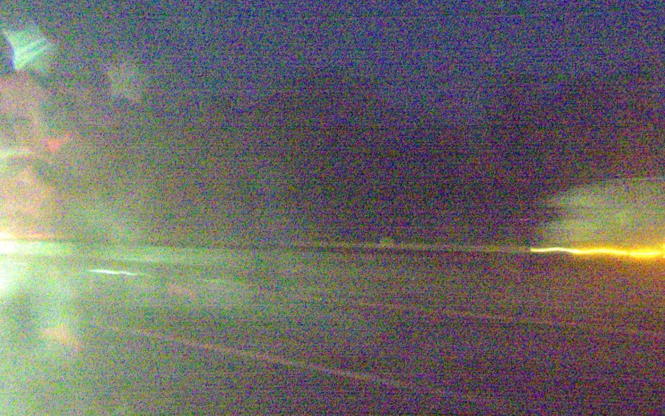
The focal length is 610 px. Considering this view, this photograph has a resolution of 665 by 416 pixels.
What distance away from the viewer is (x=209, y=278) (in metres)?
14.1

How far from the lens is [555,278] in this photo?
9.49 metres

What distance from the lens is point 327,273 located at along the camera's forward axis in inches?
478

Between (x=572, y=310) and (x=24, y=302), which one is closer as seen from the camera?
(x=572, y=310)

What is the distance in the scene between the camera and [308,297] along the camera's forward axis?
11343 mm

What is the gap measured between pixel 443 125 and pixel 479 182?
39.9 feet

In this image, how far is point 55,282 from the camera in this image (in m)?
14.6

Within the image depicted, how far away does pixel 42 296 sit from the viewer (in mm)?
11906

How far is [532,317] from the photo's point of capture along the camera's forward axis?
30.6 ft

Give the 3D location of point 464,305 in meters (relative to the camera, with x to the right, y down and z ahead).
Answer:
(2.14, 1.54, 9.98)

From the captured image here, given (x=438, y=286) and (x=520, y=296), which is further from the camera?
(x=438, y=286)

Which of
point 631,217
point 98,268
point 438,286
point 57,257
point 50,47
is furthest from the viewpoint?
point 631,217

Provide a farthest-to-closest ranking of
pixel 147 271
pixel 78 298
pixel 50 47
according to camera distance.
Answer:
pixel 147 271, pixel 78 298, pixel 50 47

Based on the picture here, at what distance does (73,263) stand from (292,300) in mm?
10006

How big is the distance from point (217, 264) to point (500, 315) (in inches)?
284

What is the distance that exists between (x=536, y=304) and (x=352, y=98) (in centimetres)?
5352

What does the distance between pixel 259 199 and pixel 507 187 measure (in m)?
29.6

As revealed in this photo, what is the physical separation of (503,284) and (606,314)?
64.9 inches

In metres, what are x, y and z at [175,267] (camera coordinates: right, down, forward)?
(-3.96, 1.44, 15.10)

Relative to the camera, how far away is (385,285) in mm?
11238

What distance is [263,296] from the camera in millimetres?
11532

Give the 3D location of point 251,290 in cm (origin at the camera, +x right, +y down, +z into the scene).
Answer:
(-166, 165, 1230)

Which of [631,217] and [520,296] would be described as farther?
[631,217]
